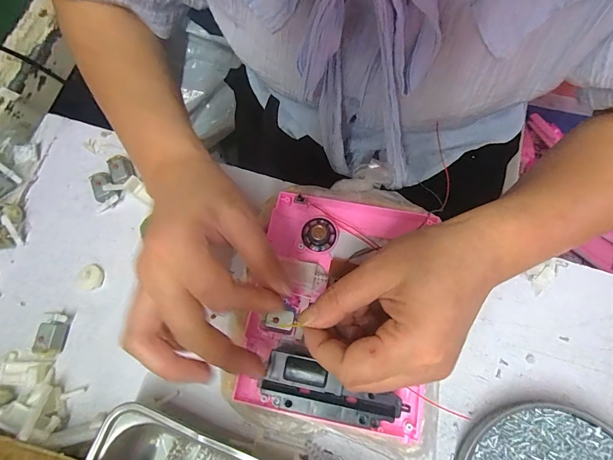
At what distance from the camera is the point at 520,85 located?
0.258m

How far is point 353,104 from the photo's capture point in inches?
11.14

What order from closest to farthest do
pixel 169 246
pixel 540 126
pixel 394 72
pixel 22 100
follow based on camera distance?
1. pixel 169 246
2. pixel 394 72
3. pixel 22 100
4. pixel 540 126

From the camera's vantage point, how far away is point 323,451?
27.0cm

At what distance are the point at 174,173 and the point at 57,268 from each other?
0.639 feet

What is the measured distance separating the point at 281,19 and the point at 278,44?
2.0 cm

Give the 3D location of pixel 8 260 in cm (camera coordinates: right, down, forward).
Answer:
(-28.0, 2.8, 32.7)

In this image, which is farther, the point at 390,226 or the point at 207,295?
the point at 390,226

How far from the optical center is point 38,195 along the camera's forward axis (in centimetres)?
34.9

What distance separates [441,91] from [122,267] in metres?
0.309

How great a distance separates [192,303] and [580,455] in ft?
0.963

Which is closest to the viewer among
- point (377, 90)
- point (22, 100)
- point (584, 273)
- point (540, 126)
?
point (377, 90)

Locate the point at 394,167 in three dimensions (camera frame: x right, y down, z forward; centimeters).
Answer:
(7.5, -5.3, 29.8)

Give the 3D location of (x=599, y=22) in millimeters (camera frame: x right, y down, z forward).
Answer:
(170, -120, 202)

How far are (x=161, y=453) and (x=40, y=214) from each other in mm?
251

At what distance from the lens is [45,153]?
0.361 m

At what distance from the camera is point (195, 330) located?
0.634 ft

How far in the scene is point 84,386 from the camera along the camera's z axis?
0.292 meters

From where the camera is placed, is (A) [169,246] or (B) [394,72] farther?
(B) [394,72]

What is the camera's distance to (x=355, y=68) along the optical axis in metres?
0.254

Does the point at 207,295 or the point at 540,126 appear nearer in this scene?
the point at 207,295

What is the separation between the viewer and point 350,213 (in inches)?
11.61

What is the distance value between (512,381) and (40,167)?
1.575 ft
